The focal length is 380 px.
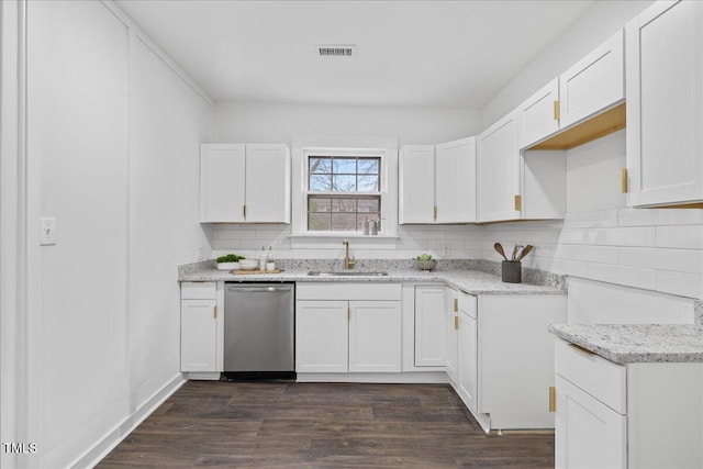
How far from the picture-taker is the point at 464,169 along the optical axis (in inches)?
135

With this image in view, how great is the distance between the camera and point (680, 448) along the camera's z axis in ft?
3.84

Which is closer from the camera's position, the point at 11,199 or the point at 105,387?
the point at 11,199

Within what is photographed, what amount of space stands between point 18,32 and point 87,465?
84.6 inches

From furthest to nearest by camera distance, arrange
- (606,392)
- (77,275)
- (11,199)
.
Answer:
(77,275) → (11,199) → (606,392)

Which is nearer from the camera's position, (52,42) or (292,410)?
(52,42)

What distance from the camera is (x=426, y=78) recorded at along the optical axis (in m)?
3.27

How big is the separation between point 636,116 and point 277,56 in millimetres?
2378

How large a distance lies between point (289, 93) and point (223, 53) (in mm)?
869

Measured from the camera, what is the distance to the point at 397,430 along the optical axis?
2.49m

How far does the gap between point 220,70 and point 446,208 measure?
2.35 meters

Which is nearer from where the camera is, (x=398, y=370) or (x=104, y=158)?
(x=104, y=158)

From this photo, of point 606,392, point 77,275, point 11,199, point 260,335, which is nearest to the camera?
point 606,392

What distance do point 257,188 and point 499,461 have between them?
2.87 m

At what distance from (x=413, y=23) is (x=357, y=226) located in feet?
6.90

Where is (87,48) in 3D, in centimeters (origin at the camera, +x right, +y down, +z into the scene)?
(-141, -99, 202)

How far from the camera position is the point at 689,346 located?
4.06ft

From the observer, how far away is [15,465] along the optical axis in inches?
63.0

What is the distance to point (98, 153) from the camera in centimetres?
212

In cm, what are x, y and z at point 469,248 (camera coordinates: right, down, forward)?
(125, 15, 399)

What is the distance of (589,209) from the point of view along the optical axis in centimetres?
232

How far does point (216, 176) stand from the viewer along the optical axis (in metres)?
3.64

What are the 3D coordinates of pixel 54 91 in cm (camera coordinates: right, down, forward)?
(-141, -68, 179)
